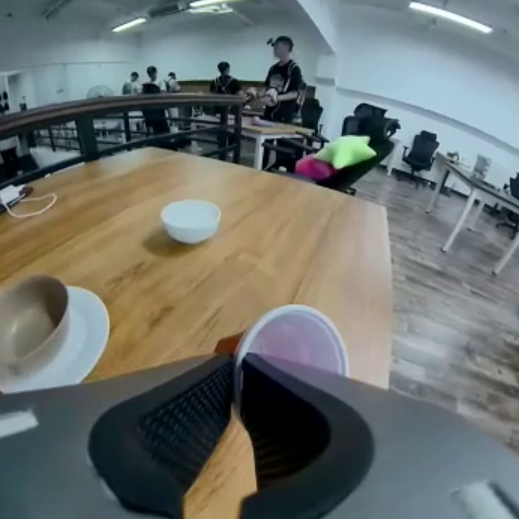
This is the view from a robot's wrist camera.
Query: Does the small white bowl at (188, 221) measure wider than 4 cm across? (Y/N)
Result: Y
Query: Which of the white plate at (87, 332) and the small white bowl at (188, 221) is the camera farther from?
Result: I'd go with the small white bowl.
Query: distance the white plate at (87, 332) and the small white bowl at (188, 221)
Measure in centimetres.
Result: Around 24.9 cm.
